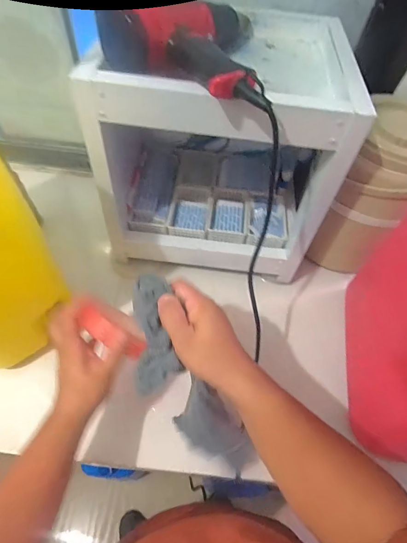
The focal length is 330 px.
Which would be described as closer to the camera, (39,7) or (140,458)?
(140,458)

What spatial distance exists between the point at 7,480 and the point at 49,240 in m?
0.477

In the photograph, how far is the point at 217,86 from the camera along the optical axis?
0.340m

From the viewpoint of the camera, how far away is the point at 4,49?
1.974 feet

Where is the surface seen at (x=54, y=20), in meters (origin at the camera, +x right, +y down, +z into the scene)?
(-0.260, -0.436, 0.566)

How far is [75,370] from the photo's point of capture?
398mm

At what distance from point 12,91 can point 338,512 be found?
850 mm

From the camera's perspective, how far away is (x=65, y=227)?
71.3cm

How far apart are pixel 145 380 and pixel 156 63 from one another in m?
0.370

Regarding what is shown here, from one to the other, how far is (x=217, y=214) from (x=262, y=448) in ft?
1.415

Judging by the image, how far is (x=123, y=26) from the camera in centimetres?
36.5

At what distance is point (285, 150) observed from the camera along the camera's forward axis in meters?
0.648

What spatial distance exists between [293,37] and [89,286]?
0.589 meters

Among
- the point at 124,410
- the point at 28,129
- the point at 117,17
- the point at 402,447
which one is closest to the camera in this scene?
the point at 117,17

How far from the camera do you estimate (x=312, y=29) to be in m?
0.552

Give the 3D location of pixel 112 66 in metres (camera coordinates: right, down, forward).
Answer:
(-0.113, -0.255, 0.405)

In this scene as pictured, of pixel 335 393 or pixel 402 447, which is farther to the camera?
pixel 335 393

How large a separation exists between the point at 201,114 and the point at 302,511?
0.448m

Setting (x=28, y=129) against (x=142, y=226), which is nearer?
(x=142, y=226)

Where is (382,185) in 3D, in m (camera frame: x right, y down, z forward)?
(0.283, -0.136, 0.513)

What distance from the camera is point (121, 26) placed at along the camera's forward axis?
1.196 ft

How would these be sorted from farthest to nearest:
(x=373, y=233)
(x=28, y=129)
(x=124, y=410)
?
(x=28, y=129)
(x=124, y=410)
(x=373, y=233)

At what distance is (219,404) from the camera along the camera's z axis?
1.259ft
